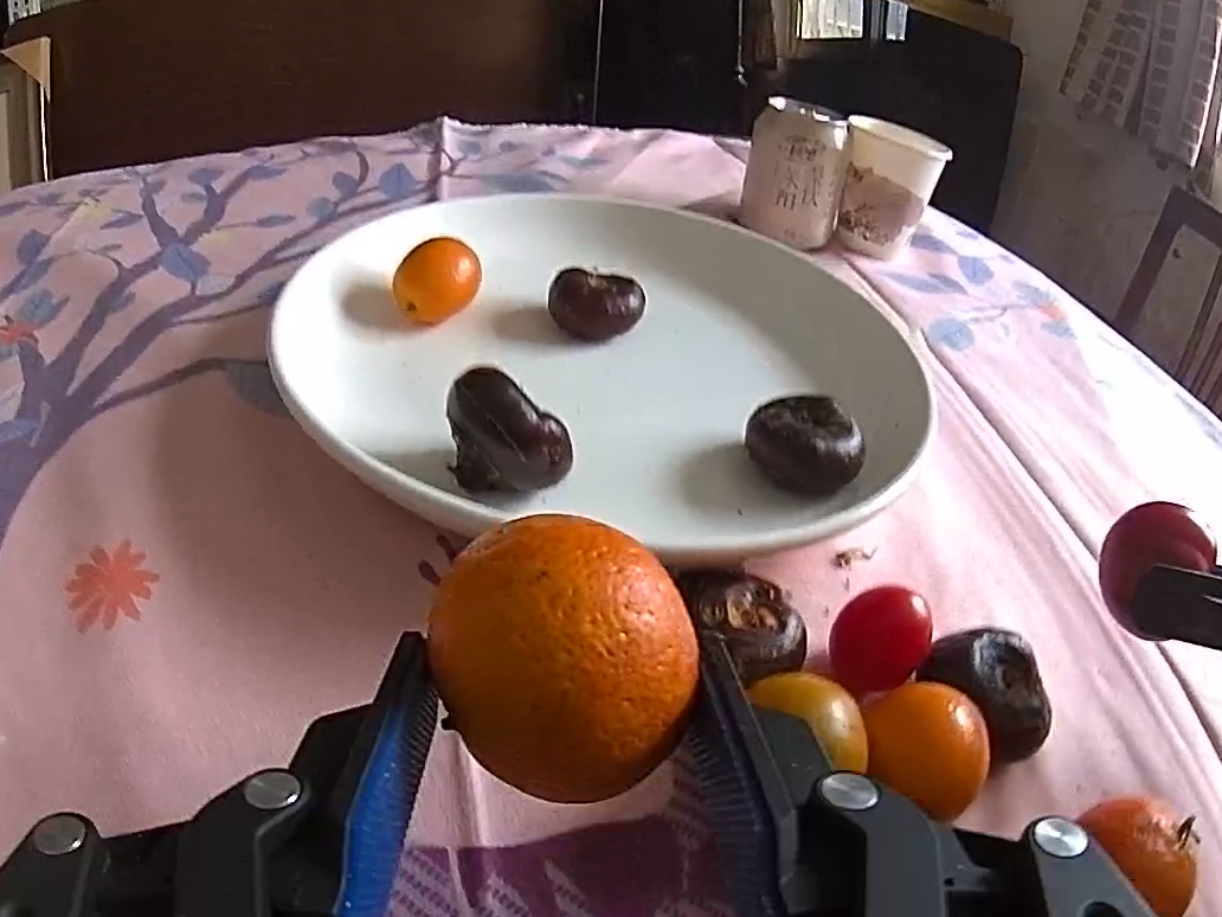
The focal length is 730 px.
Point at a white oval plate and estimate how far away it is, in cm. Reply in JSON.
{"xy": [747, 322], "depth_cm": 33.7}
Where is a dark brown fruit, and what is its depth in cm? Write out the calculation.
Location: (510, 446)
Opposite edges: (503, 373), (514, 490)
Size in pixels = √((514 − 503)² + (490 − 373)²) = 118 px
True size ≈ 3.4 cm
Distance = focal length × true size / size in pixels = 730 × 3.4 / 118 = 21.0 cm
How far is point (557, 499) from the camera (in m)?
0.229
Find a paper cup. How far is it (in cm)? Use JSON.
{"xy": [893, 178], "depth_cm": 40.3}
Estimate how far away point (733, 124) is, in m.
1.107
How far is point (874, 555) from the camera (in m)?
0.234
